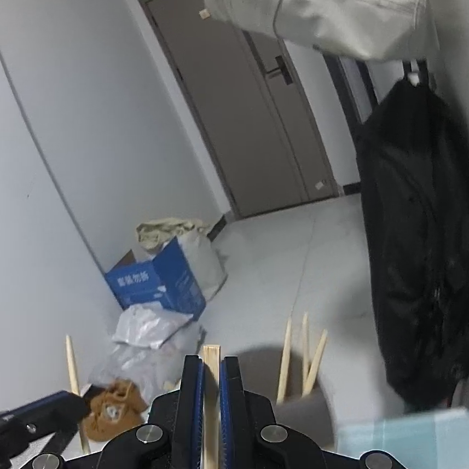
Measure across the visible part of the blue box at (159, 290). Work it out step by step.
Physical size ≈ 34.9 cm
Opposite edges: (124, 308), (192, 274)
Apparent size = sqrt((192 - 124)^2 + (308 - 274)^2) = 76 px
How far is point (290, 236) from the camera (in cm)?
200.5
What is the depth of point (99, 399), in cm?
115.5
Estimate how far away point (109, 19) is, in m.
1.717
